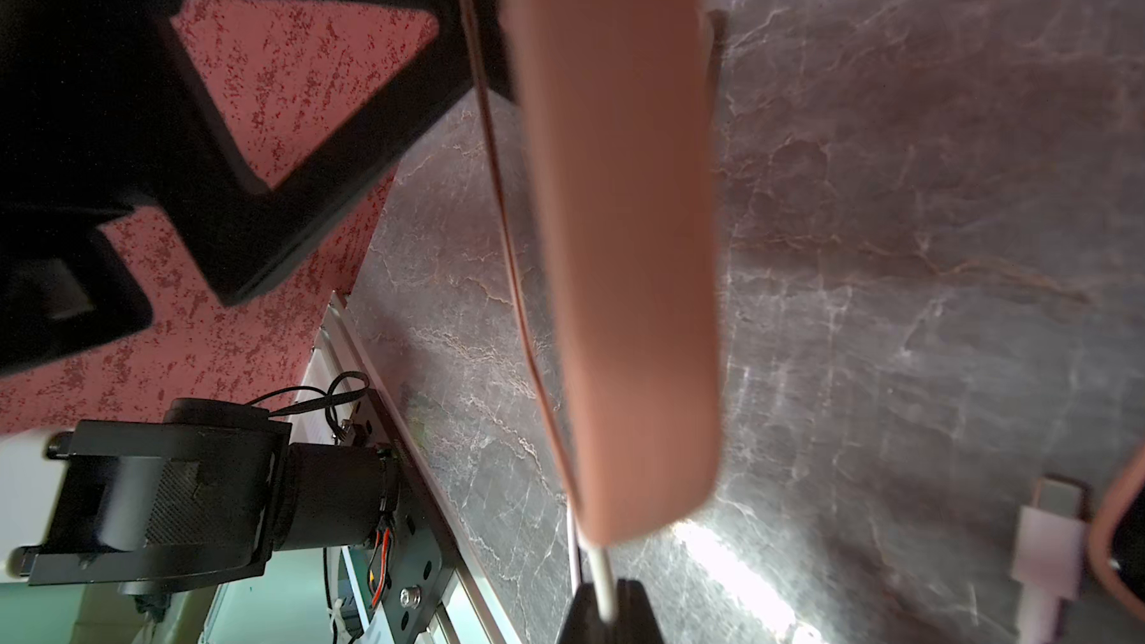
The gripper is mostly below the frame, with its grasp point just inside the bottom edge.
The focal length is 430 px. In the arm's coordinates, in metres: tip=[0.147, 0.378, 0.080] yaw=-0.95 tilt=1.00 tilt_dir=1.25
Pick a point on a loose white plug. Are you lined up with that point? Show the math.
Loose white plug: pixel (1050, 537)
Going straight down, the gripper lands at: (745, 574)
Offset right in the image ≈ 0.075 m
Offset up in the image ≈ 0.015 m
Image right, in the arm's axes = (cos(yaw), sin(yaw)) = (cos(-0.95), sin(-0.95)) = (0.582, -0.813)
Image up, in the arm's axes = (-sin(yaw), cos(yaw)) = (0.813, 0.582)
Move = offset right × image right + offset up × image up = 0.075 × (0.582, -0.813) + 0.015 × (0.813, 0.582) = (0.056, -0.052) m
Goal = tip + move = (0.147, 0.378) + (0.056, -0.052) = (0.203, 0.326) m
Length of the move = √(0.056² + (-0.052)²) = 0.076 m
Lined up (within 0.02 m)? 0.076 ≥ 0.02, so no
